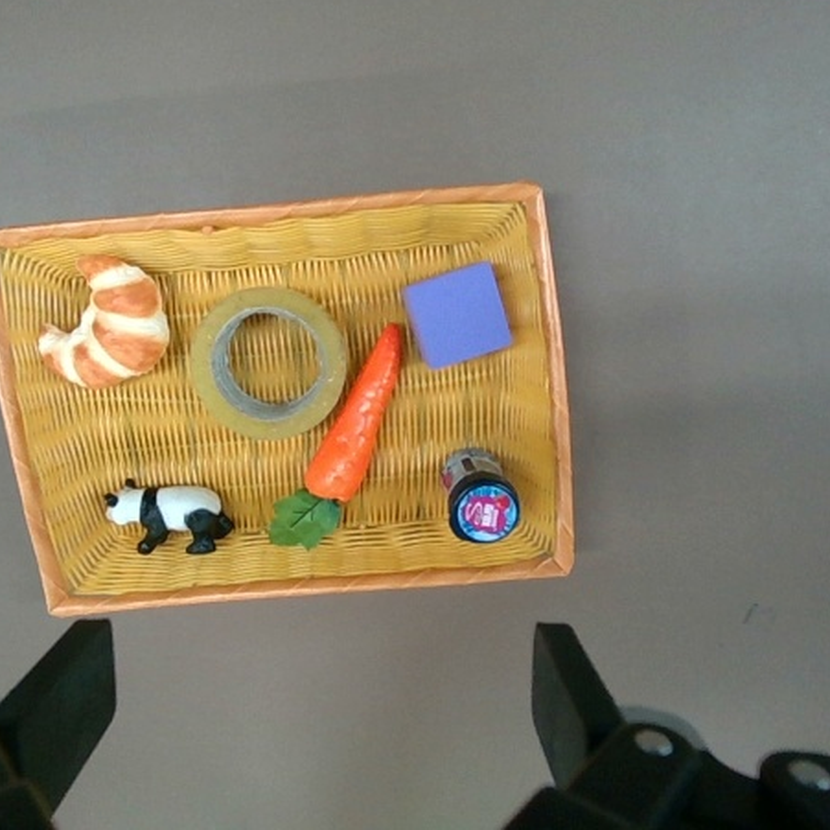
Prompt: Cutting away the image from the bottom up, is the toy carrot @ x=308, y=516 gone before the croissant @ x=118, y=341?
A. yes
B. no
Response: A

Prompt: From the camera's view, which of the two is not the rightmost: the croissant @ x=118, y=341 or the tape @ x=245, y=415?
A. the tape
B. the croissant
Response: B

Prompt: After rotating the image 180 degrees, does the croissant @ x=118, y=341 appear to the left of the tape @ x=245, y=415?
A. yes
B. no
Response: B

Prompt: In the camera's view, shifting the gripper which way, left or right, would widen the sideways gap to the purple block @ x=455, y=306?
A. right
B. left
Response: B

